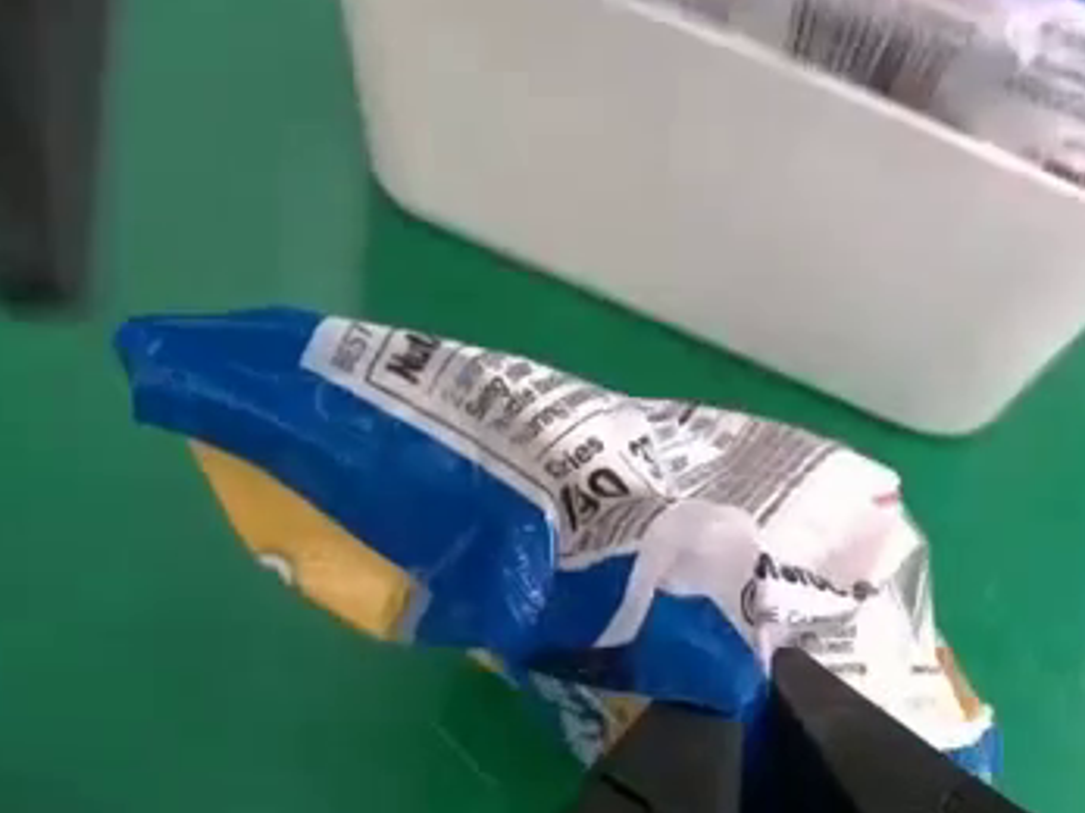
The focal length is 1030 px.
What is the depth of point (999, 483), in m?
0.250
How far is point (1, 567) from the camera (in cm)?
18.6
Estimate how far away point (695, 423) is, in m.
0.121
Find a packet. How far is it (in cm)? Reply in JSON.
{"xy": [605, 536], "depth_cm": 10.6}
